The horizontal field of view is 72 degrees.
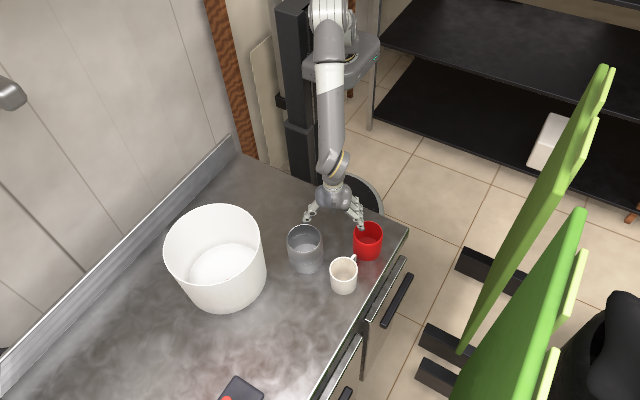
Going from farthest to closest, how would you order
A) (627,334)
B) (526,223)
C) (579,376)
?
1. (579,376)
2. (627,334)
3. (526,223)

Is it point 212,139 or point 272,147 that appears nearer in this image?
point 212,139

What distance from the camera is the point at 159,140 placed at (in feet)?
6.502

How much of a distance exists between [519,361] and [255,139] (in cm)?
194.3

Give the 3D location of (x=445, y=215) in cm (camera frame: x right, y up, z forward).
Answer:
(77.5, -9.6, 273.0)

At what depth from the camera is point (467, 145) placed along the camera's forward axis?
2885 millimetres

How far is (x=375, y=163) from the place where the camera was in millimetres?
3015

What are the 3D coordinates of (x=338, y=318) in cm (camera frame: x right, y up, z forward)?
(5.9, -37.6, 140.0)

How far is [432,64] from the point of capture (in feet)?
11.235

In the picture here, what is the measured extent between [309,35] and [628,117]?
166.0 cm

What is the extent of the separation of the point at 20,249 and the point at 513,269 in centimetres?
170.0

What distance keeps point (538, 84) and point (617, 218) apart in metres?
1.019

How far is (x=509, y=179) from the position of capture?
2884mm

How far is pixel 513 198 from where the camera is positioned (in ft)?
9.149

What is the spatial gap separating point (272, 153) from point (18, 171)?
142.9 cm

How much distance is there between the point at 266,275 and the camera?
150.3 cm

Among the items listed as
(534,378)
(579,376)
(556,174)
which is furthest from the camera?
(579,376)

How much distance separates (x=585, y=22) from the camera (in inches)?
105.26

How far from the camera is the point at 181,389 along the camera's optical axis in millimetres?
1287

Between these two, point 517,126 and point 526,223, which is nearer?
point 526,223

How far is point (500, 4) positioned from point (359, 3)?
0.949 meters

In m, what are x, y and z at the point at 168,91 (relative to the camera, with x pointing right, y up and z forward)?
(-0.655, 0.469, 1.911)

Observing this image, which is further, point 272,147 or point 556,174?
point 272,147
